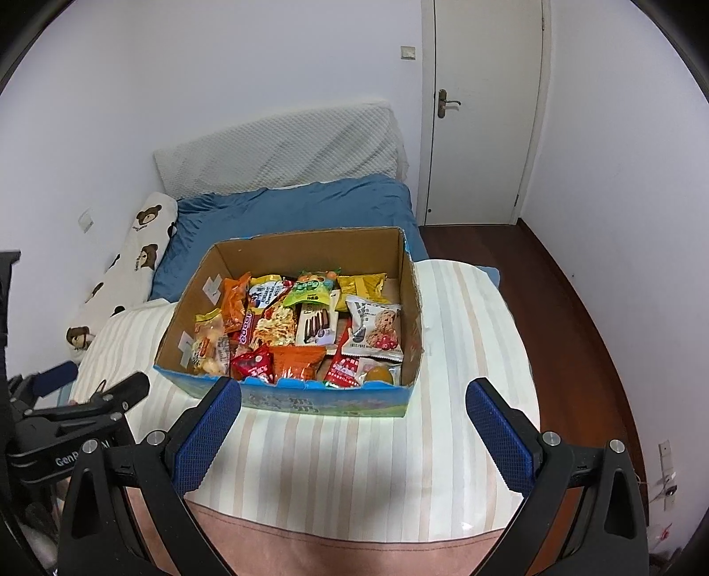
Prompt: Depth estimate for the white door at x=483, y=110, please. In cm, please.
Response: about 126.3 cm

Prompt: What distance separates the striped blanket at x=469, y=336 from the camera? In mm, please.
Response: about 380 mm

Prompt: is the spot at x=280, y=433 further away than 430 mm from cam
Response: no

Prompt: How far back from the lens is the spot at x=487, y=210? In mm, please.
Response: about 1852 mm

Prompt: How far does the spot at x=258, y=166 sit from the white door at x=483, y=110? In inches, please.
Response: about 56.9 in

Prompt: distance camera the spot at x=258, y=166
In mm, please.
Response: about 1440 mm

